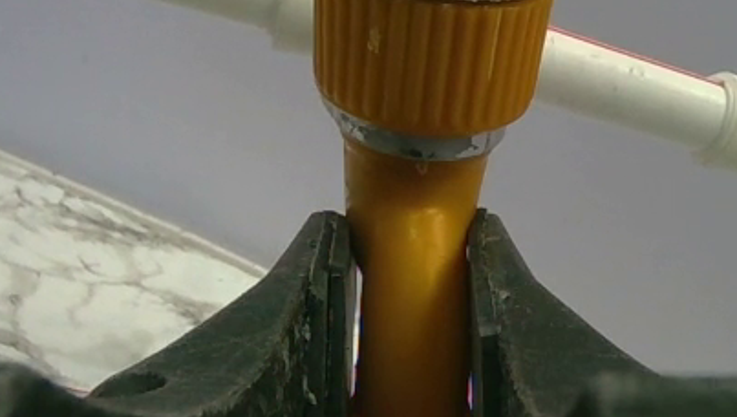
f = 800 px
From the lens, the point at column 94, row 218 is about 76.2 cm away.
Relative to the camera, the point at column 44, row 86 sits at a depth of 78.6 cm.
The camera sees the point at column 92, row 339 at a depth of 63.2 cm.
Between the point at column 670, row 108 and the point at column 70, row 103, the object deeper in the scene is the point at column 70, row 103.
In the real scene, the point at column 551, row 266 and the point at column 200, row 94 are separated by 35.0 cm, point to point.
Seen from the camera, the point at column 551, row 266 lies at a depth of 68.5 cm.
